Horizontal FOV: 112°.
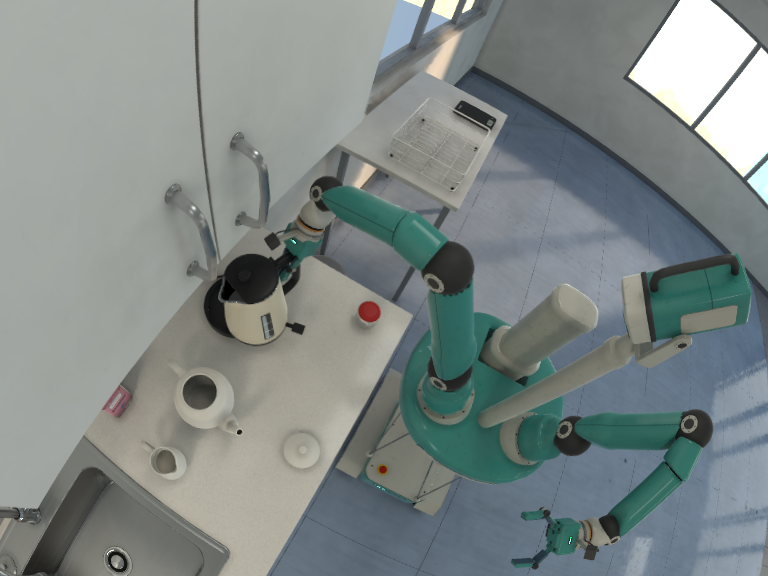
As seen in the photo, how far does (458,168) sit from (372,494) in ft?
4.980

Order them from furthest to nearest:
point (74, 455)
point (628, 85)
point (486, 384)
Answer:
point (628, 85), point (486, 384), point (74, 455)

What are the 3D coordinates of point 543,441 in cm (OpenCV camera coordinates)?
(41.9, 40.3, 92.0)

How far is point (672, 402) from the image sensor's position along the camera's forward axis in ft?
7.775

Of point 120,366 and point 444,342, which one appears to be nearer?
point 120,366

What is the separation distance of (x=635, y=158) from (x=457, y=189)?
364.7 cm

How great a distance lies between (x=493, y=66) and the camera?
3852 millimetres

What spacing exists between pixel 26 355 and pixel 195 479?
0.684 metres

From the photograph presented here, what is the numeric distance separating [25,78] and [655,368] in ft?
11.040

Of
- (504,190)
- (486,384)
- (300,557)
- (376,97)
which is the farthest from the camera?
(504,190)

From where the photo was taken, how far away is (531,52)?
3.520 m

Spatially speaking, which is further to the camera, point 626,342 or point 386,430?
point 386,430

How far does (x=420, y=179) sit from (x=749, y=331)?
4.621m

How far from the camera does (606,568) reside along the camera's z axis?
1.643 m

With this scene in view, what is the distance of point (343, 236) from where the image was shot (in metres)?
2.345

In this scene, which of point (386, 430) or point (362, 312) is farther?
point (386, 430)

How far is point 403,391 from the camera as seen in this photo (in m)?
1.060

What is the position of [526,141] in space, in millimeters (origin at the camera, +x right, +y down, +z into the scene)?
(1395, -1434, 3492)

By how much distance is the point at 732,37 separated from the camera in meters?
8.374

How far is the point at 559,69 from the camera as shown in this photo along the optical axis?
3.511 m

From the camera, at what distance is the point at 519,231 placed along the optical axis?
277.8 cm

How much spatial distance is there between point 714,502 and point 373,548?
2.774 meters

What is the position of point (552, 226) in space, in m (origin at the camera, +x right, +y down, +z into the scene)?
(1.348, -0.492, 2.922)
